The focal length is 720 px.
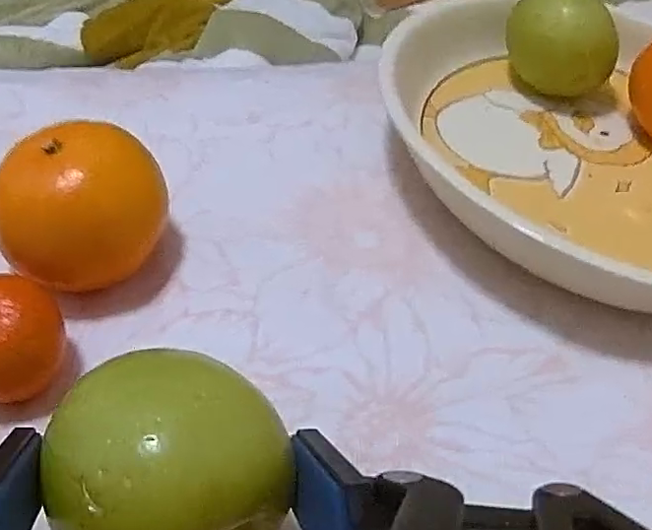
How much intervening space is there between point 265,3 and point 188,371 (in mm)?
627

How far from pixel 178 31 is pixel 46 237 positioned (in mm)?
533

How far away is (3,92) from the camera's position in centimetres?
31.9

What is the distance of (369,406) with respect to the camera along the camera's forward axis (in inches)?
8.35

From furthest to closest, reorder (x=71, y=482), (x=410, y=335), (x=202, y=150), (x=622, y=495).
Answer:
(x=202, y=150), (x=410, y=335), (x=622, y=495), (x=71, y=482)

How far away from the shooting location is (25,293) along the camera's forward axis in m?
0.193

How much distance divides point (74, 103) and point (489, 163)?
0.599 feet

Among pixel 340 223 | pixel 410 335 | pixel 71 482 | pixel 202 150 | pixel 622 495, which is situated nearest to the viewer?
pixel 71 482

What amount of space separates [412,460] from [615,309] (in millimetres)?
97

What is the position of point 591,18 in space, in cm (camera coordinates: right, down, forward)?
(12.2, -10.6, 30.0)

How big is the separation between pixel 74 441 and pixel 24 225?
0.110 m

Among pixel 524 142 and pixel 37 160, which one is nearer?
pixel 37 160

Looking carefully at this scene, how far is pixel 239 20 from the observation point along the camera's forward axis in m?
0.651

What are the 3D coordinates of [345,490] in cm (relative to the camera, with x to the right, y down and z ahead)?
(0.4, 3.5, 11.1)

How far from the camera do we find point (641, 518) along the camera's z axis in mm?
190

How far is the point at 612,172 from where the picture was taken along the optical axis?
29.1 cm

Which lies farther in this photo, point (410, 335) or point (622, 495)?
point (410, 335)

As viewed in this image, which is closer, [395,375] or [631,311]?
[395,375]

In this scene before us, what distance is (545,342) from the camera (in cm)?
23.4

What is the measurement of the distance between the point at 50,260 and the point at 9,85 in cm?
15.8

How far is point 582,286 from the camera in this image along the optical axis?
0.737ft

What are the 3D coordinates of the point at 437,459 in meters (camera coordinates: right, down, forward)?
(0.033, 0.054, 0.201)

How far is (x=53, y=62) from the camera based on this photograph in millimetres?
685
